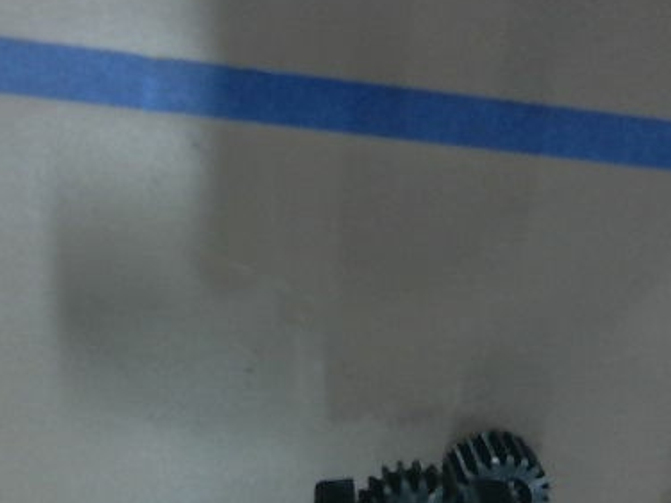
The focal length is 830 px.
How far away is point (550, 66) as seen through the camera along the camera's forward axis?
157mm

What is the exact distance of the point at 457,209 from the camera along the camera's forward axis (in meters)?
0.165

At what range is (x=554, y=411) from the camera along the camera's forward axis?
0.183 metres

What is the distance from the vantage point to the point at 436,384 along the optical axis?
178 mm

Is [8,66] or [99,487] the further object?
[99,487]

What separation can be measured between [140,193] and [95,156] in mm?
11

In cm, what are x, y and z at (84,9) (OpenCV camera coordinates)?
(-4.4, -4.2, 14.5)

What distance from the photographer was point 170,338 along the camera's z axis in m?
0.168

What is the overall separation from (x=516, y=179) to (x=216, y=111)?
0.197 feet

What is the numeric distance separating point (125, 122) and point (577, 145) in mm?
87

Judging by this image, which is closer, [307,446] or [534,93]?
[534,93]

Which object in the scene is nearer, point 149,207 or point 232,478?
point 149,207

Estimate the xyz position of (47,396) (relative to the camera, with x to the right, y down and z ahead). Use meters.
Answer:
(-0.058, 0.029, 0.169)

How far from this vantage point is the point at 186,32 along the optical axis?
0.148 meters

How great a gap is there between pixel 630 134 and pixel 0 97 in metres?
0.119

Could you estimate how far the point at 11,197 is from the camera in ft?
0.507

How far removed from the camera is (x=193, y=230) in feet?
0.526

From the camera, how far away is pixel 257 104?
15.3cm

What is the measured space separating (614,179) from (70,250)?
0.355ft

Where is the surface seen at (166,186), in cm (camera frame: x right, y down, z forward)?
(-3.2, -1.2, 15.7)

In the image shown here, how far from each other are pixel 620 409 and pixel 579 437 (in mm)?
11
